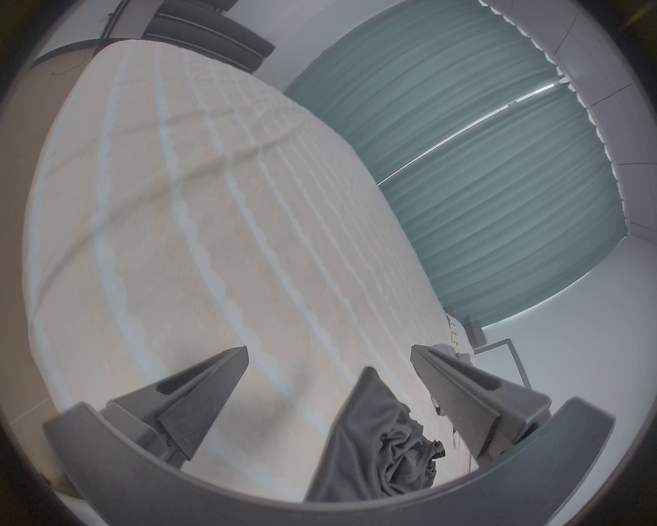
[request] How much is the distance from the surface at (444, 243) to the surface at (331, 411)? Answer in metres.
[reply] Estimated: 1.594 metres.
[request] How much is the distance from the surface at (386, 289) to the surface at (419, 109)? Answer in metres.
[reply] Estimated: 1.613 metres.
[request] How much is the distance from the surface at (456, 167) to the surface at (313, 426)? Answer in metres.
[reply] Estimated: 1.718 metres.
